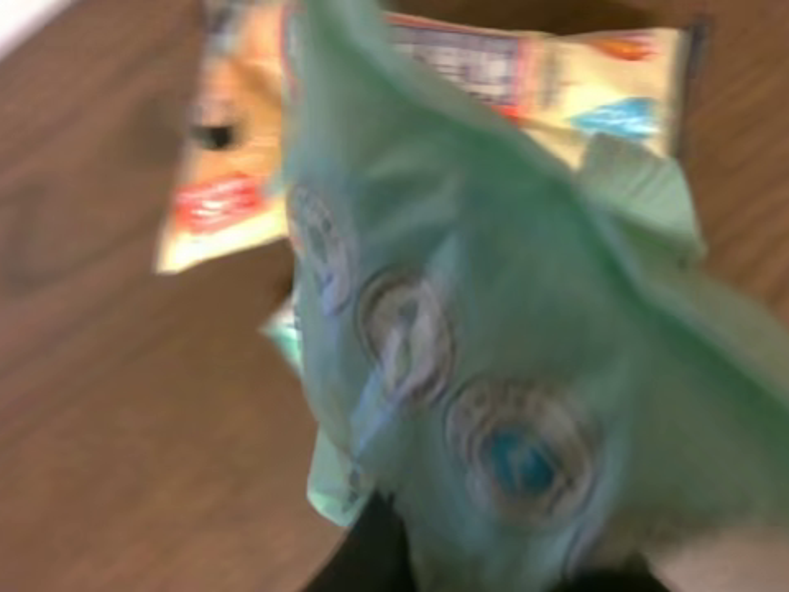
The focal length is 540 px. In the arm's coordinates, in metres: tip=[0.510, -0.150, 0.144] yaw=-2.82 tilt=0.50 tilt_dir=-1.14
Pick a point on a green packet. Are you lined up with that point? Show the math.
Green packet: at (528, 454)
Spot straight below the gripper: (480, 393)
Gap right in the picture ~ 0.011 m
Gap up in the picture ~ 0.011 m (measured parallel to the ground, though from here the point appears below the landing spot)
Picture right, in the arm's axes = (cos(yaw), sin(yaw)) = (cos(-2.82), sin(-2.82)) = (-0.949, -0.316)
Picture up, in the arm's axes = (-sin(yaw), cos(yaw)) = (0.316, -0.949)
Move = gap right * picture right + gap up * picture up = 0.011 * (-0.949, -0.316) + 0.011 * (0.316, -0.949) = (-0.007, -0.014) m
Goal = tip + move = (0.510, -0.150) + (-0.007, -0.014) = (0.503, -0.164) m
Length of the move = sqrt((-0.007)**2 + (-0.014)**2) = 0.016 m
Lined up (within 0.02 m)? 0.016 < 0.02, so yes
